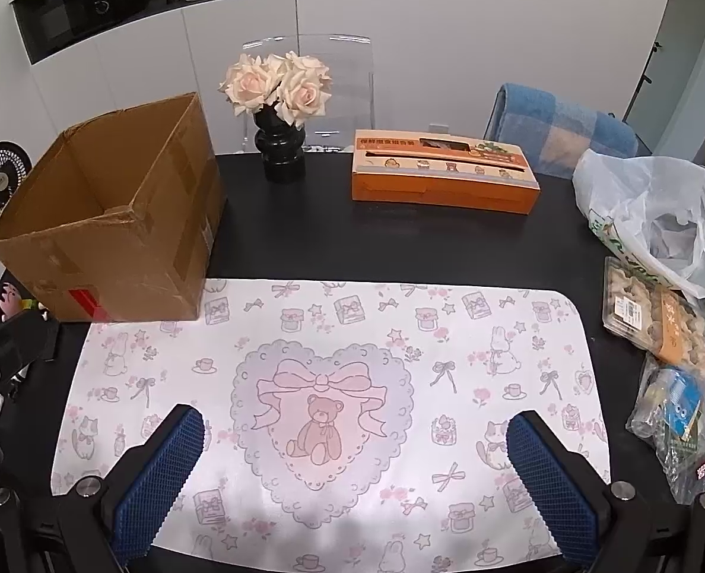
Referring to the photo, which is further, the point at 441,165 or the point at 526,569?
the point at 441,165

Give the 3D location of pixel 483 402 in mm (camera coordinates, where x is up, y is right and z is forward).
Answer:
(-147, 169, 433)

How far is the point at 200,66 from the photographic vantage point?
1.15 m

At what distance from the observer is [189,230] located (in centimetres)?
46.4

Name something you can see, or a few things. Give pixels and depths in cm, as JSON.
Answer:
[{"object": "crumpled white plastic bag", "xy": [654, 215], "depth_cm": 56.0}]

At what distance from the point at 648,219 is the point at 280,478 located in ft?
2.66

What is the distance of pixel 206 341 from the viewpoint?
477 millimetres

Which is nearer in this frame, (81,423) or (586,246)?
(81,423)

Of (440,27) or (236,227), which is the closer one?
(236,227)

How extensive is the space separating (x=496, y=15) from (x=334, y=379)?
1.33 metres

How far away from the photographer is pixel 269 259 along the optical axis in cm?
56.1

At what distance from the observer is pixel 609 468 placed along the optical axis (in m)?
0.37

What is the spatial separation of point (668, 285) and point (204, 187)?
822 mm

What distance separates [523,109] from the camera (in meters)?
0.76

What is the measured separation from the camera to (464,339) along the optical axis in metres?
0.48

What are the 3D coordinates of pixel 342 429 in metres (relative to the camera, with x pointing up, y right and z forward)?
(-0.170, -0.012, 0.415)

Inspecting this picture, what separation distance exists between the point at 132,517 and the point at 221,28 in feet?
4.78

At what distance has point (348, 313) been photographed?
0.51 meters
